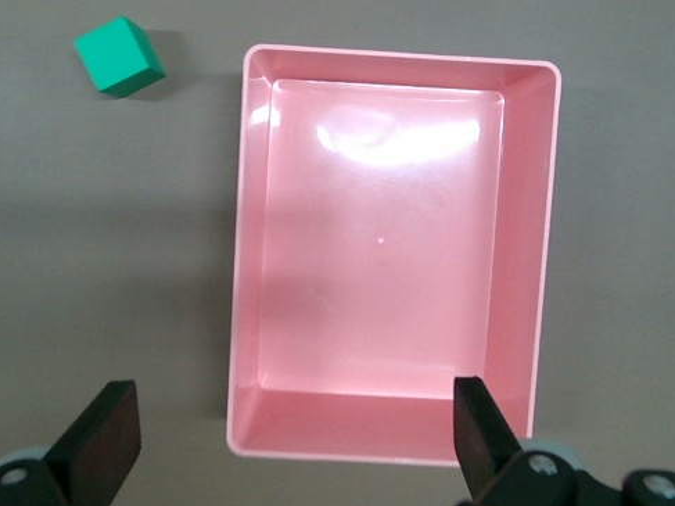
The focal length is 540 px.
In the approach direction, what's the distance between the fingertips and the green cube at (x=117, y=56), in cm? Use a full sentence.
The approach-axis offset between the TCP and the green cube at (x=117, y=56) is 30.5 cm.
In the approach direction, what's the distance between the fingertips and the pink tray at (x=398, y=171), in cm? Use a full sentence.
The approach-axis offset between the TCP and the pink tray at (x=398, y=171) is 34.8 cm.
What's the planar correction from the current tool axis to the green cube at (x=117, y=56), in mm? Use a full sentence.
It's 167 mm to the left and 139 mm up in the gripper's frame.
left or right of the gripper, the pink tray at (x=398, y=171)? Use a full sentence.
To bring the tool in line with the pink tray at (x=398, y=171), nudge it right.
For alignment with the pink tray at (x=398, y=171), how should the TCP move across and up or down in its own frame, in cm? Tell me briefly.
You'd move 7.7 cm to the right and 3.8 cm up.
